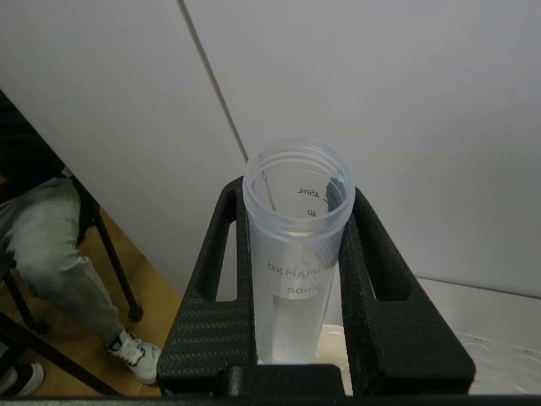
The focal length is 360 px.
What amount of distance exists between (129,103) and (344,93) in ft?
0.905

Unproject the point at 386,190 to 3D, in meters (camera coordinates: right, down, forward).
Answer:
(0.121, -0.013, 0.382)

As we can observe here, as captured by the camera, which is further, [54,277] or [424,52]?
[54,277]

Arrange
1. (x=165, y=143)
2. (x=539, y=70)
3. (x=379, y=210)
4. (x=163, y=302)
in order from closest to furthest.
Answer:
(x=539, y=70) → (x=379, y=210) → (x=165, y=143) → (x=163, y=302)

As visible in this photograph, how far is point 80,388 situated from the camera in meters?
1.335

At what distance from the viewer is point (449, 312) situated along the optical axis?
425mm

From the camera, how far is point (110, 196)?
690 millimetres

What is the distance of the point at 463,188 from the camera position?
34.4 cm

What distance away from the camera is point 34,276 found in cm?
102.3

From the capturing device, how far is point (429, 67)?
275mm

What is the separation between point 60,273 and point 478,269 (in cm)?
106.6

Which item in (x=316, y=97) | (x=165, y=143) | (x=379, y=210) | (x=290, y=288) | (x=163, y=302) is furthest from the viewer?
(x=163, y=302)

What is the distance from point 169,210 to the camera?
0.628 meters

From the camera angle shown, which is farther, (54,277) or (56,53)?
(54,277)

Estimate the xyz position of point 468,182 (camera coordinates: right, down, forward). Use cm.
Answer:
(18.1, -1.8, 33.6)

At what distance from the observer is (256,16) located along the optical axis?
0.986 ft

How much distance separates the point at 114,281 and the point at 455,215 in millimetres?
1621

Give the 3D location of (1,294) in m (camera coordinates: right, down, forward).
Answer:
(-1.392, 0.474, 1.831)

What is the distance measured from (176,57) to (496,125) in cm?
29.7

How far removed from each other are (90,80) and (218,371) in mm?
476

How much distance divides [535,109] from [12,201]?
123.9 centimetres

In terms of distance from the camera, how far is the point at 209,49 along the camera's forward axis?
342 mm

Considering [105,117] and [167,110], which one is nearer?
[167,110]
